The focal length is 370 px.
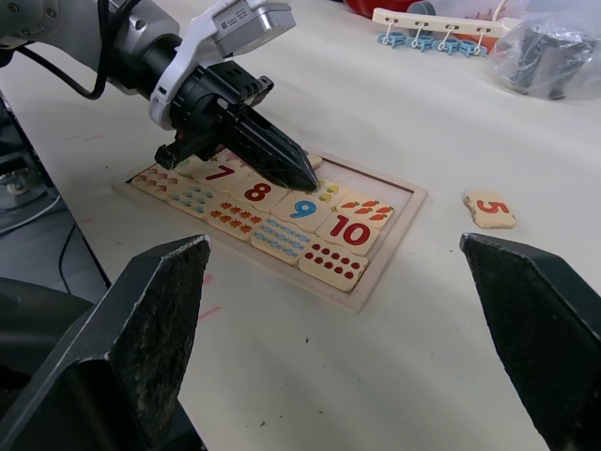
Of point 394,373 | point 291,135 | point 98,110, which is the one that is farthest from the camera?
point 98,110

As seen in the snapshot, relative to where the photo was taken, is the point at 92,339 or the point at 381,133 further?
the point at 381,133

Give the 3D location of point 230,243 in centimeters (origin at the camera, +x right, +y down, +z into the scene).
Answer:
(-4.3, 1.4, 23.0)

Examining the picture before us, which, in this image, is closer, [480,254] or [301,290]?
[480,254]

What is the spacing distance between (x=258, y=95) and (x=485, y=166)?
7.72 inches

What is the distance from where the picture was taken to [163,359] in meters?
0.07

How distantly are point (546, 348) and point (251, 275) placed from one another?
6.42 inches

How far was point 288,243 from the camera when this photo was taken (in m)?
0.23

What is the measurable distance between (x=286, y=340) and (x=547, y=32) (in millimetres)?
427

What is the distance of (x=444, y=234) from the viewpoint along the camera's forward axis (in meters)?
0.24

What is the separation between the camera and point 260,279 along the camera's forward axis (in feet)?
0.69

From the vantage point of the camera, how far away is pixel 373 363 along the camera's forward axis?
177 millimetres

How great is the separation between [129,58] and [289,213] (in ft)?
0.48

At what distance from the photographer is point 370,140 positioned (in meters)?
0.33

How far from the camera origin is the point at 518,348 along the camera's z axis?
0.08m

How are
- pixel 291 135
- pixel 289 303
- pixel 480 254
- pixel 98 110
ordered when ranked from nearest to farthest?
pixel 480 254
pixel 289 303
pixel 291 135
pixel 98 110

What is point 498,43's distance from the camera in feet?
1.35

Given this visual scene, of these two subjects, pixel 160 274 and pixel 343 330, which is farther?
pixel 343 330

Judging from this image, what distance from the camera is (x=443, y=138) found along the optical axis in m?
0.34

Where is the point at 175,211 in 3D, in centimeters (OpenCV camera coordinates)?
(-8.5, -0.7, 25.0)

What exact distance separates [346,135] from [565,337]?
286 mm

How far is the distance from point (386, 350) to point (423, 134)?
0.23 meters

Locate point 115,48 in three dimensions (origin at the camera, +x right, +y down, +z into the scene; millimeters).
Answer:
(-121, -114, 238)
